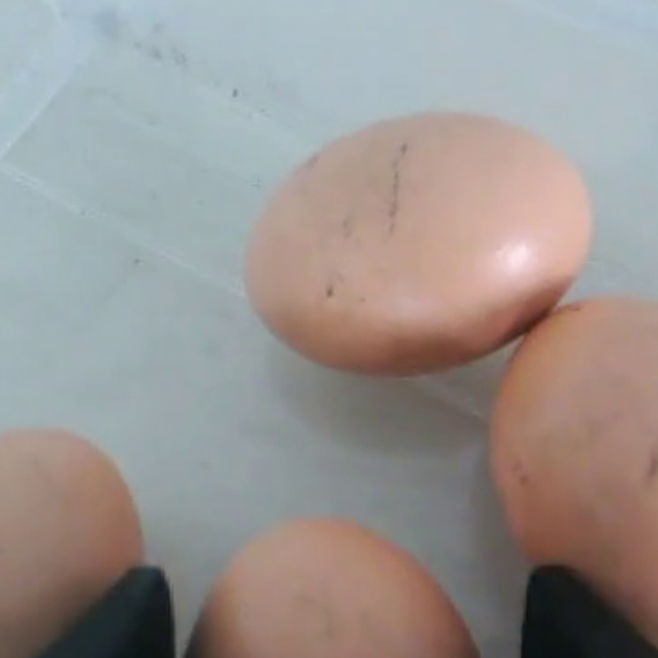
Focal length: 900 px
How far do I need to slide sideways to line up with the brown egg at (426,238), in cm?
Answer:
Right 1.0 cm
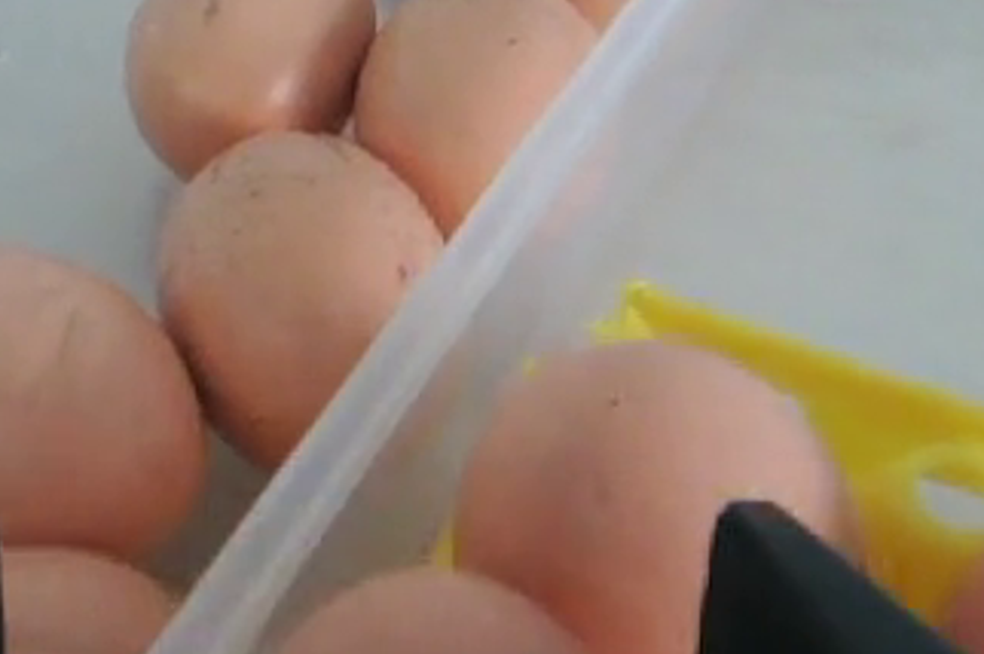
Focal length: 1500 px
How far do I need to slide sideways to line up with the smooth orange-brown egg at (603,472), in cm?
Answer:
Right 2.4 cm
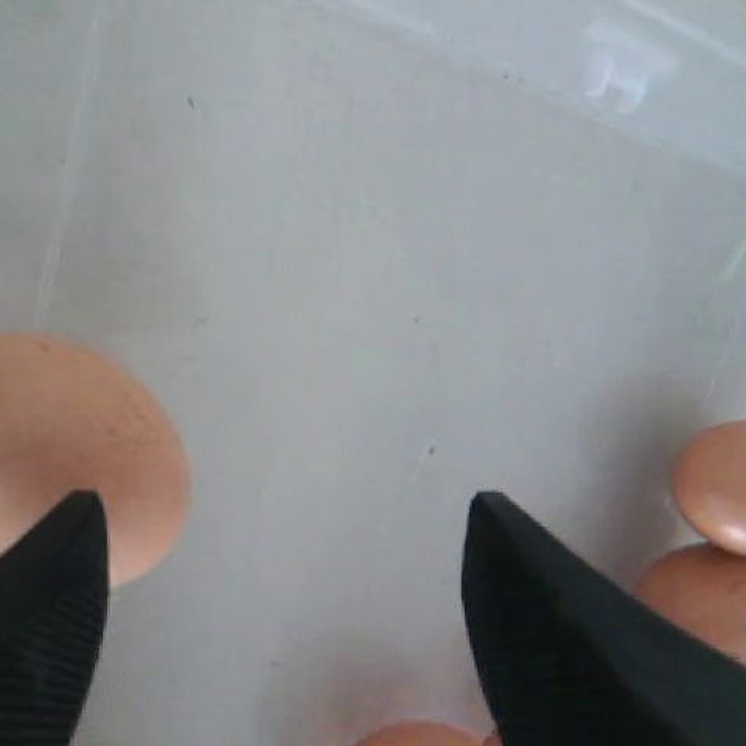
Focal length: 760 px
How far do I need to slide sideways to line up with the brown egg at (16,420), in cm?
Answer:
Left 4.6 cm
